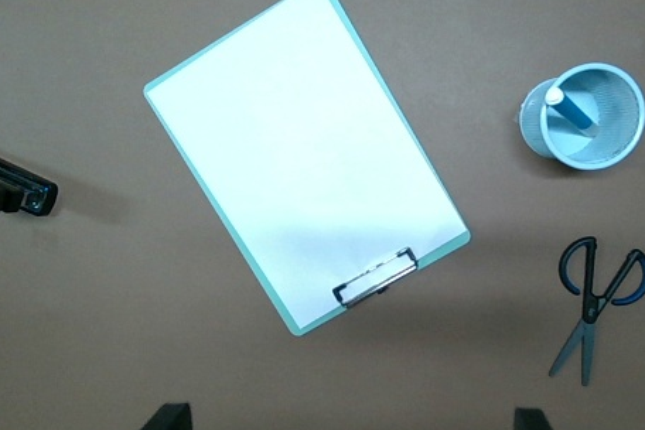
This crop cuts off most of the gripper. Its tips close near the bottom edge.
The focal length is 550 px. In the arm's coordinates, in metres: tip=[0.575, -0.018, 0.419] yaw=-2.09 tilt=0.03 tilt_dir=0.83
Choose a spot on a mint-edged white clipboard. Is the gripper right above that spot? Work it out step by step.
Mint-edged white clipboard: at (282, 116)
Spot straight below the gripper: (391, 235)
Error right in the image ≈ -0.112 m
Error up in the image ≈ 0.124 m
Image right, in the arm's axes = (cos(yaw), sin(yaw)) = (cos(-2.09), sin(-2.09)) = (-0.496, -0.868)
Image up, in the arm's axes = (-sin(yaw), cos(yaw)) = (0.868, -0.496)
Move = error right · image right + error up · image up = -0.112 · (-0.496, -0.868) + 0.124 · (0.868, -0.496) = (0.163, 0.036) m
Target = tip + move = (0.575, -0.018) + (0.163, 0.036) = (0.738, 0.018) m
Distance to move = √(0.163² + 0.036²) = 0.167 m
Lined up (within 0.02 m)? 0.167 ≥ 0.02, so no
